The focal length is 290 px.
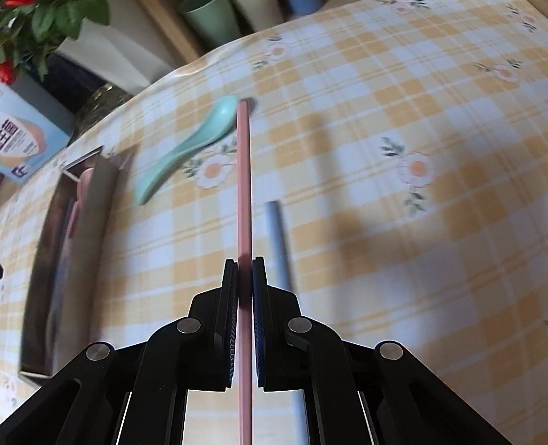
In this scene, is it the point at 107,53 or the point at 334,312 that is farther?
the point at 107,53

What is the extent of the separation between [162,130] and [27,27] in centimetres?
23.6

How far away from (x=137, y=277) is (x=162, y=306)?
1.70 inches

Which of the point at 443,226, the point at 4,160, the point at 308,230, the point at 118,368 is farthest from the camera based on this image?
the point at 4,160

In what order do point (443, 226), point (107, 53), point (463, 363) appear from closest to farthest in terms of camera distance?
point (463, 363) < point (443, 226) < point (107, 53)

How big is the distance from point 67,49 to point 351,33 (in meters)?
0.371

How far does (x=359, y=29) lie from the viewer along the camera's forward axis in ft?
0.921

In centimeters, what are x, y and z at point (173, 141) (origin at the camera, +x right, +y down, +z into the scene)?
(-11.2, -9.0, 30.1)

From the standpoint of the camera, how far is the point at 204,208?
0.803 ft

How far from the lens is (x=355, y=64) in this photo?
0.258 meters

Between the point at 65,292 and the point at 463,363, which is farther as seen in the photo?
the point at 65,292

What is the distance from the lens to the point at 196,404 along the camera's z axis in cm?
17.3

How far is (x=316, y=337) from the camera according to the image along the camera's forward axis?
7.5 centimetres

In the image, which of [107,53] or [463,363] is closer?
[463,363]

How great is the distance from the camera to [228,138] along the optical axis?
0.892 ft

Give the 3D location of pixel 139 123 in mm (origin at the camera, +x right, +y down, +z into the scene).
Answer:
(-181, -133, 346)

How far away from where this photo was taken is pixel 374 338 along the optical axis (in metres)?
0.158

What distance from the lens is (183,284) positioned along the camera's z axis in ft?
0.720

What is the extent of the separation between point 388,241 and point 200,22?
1.166 feet

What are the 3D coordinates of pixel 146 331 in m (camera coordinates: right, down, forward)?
(-0.103, 0.093, 0.212)

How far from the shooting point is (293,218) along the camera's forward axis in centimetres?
21.2

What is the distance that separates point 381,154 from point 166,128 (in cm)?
24.8

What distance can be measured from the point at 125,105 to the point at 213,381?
1.462 feet
